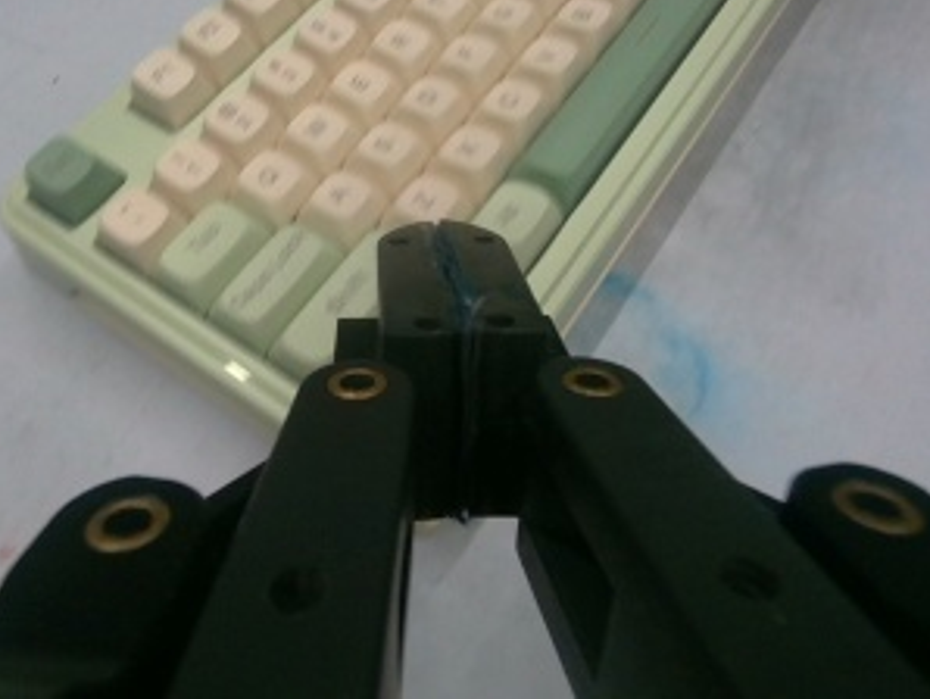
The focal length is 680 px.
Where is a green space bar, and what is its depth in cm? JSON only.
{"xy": [563, 160], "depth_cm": 16.4}
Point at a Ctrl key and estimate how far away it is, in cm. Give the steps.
Position in the image: (76, 179)
Edges: (50, 210), (90, 150)
Size in pixels = sqrt((90 - 50)^2 + (210 - 150)^2) = 72 px
Real size: about 1.8 cm
Depth = focal length * real size / size in pixels = 680 * 1.8 / 72 = 17.0 cm
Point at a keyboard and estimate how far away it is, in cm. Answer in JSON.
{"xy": [391, 88], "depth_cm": 18.2}
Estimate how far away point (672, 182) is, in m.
0.19
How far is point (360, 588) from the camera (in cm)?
5.2
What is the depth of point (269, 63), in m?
0.18
